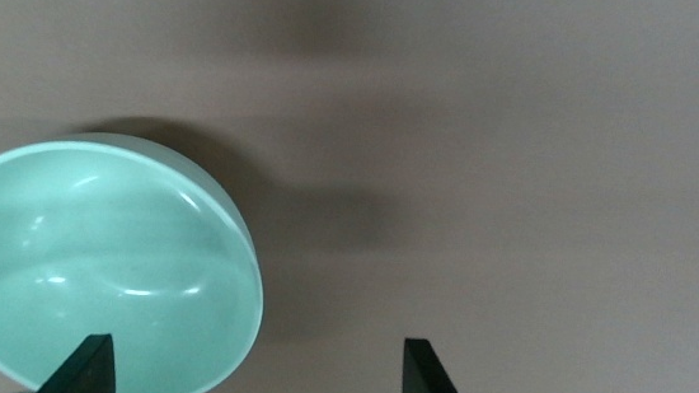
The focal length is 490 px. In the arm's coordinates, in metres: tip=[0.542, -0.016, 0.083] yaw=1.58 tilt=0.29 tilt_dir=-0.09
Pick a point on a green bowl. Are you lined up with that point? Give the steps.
Green bowl: at (101, 256)
Spot straight below the gripper: (276, 219)
Offset right in the image ≈ -0.091 m
Offset up in the image ≈ -0.020 m
Image right, in the arm's axes = (cos(yaw), sin(yaw)) = (cos(1.58), sin(1.58)) = (-0.009, 1.000)
Image up, in the arm's axes = (-sin(yaw), cos(yaw)) = (-1.000, -0.009)
Move = offset right × image right + offset up × image up = -0.091 × (-0.009, 1.000) + (-0.020) × (-1.000, -0.009) = (0.021, -0.091) m
New position = tip + move = (0.542, -0.016) + (0.021, -0.091) = (0.563, -0.107) m
Distance to move = √(0.021² + (-0.091)²) = 0.093 m
Lined up (within 0.02 m)? 0.093 ≥ 0.02, so no
